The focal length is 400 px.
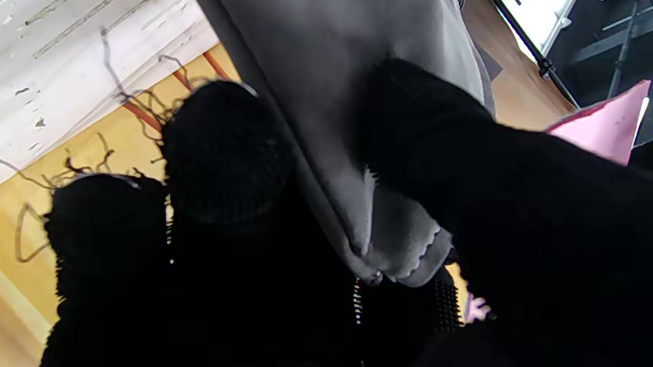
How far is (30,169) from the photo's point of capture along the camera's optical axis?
458 millimetres

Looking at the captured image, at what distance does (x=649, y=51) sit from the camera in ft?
14.091

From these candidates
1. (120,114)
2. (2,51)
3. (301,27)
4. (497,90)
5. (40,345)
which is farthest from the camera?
(497,90)

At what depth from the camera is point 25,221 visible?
0.443m

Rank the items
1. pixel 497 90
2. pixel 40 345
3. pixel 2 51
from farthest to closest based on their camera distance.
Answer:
1. pixel 497 90
2. pixel 40 345
3. pixel 2 51

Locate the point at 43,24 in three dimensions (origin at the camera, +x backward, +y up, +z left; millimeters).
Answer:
(-245, 104, 184)

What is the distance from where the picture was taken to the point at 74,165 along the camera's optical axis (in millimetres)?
484

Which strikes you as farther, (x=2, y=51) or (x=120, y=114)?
(x=120, y=114)

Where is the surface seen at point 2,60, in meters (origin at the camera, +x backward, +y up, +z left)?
(-0.245, 0.080, 0.212)

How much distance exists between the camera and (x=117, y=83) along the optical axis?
44.7cm

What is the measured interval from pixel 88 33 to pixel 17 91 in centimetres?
7.1

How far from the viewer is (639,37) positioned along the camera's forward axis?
442.7cm

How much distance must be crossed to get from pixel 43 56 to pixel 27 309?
0.292 meters

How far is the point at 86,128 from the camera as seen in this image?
0.499 metres

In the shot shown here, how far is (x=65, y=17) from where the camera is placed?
0.843 feet

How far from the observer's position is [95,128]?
504 millimetres

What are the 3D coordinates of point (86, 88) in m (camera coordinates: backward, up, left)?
(-0.391, 0.096, 0.245)

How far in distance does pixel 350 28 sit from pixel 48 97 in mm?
358

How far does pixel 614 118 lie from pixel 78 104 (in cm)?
48.7

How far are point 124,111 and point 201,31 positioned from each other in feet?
0.497

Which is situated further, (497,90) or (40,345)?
(497,90)

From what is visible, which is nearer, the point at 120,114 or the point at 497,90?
the point at 120,114

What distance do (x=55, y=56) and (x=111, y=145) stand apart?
23.8 centimetres
